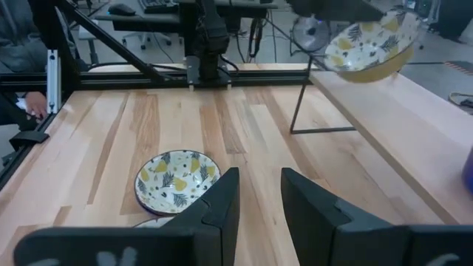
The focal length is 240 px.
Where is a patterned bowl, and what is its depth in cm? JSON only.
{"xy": [366, 46], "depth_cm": 35.4}
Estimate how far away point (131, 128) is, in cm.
52.6
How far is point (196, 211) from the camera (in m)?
0.066
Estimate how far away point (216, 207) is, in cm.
6.9
